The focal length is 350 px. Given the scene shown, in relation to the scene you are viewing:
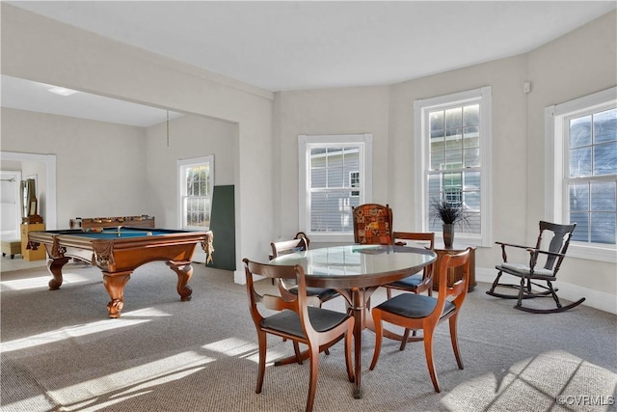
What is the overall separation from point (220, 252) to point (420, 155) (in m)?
3.83

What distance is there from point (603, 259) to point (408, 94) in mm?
3233

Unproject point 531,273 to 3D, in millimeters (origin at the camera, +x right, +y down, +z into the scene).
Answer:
(2375, 718, 3762)

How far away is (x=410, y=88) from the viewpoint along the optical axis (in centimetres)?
538

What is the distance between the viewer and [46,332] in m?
3.39

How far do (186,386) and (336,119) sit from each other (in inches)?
173

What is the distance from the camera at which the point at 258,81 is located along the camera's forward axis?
5.31 meters

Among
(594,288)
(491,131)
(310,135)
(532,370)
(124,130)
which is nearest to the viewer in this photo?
(532,370)

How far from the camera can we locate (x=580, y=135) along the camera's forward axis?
4.08 metres

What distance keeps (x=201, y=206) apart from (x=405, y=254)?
525cm

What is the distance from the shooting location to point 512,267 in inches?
155

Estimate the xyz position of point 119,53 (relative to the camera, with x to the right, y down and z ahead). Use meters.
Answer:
(-2.07, -1.66, 3.86)

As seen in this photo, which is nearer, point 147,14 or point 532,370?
point 532,370

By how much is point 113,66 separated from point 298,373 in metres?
3.63

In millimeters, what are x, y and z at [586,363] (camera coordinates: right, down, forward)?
(2032, 1148, 2582)

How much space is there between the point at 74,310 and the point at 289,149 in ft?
11.9

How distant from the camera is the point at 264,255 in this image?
19.0 ft

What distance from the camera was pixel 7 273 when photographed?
633 centimetres

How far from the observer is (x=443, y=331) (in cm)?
324

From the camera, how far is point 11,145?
21.2ft

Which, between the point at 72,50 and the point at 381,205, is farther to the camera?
the point at 381,205

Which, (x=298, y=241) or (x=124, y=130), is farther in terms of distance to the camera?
(x=124, y=130)

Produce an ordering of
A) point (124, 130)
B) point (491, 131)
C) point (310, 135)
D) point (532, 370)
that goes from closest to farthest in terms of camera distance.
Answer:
point (532, 370) → point (491, 131) → point (310, 135) → point (124, 130)
